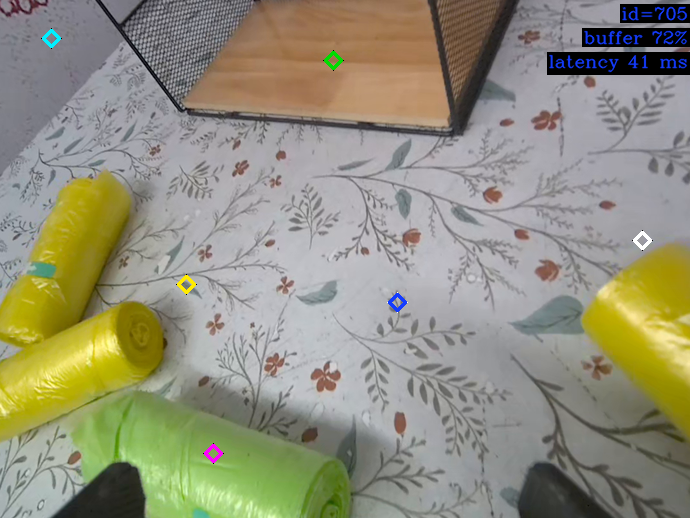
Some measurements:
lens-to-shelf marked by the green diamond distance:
14.5 in
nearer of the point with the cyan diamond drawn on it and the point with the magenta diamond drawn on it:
the point with the magenta diamond drawn on it
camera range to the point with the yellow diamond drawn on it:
12.7 in
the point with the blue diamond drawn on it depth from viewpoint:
9.9 in
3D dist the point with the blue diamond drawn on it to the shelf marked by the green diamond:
8.7 in
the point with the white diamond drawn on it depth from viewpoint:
8.7 in
